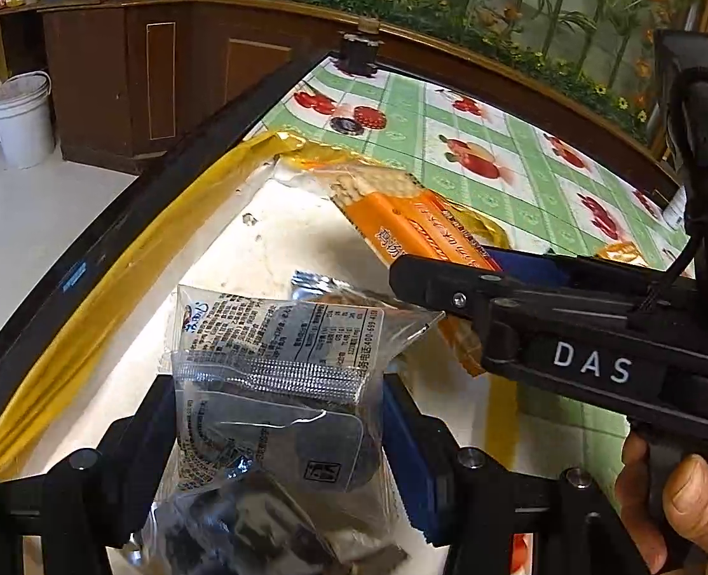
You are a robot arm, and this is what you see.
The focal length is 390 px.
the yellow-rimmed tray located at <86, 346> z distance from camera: 13.2 centimetres.
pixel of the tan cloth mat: Can't see any tan cloth mat.
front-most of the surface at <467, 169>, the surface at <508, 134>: The surface at <467, 169>.
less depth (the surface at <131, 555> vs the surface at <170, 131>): The surface at <131, 555>.
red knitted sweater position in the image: Red knitted sweater not visible.
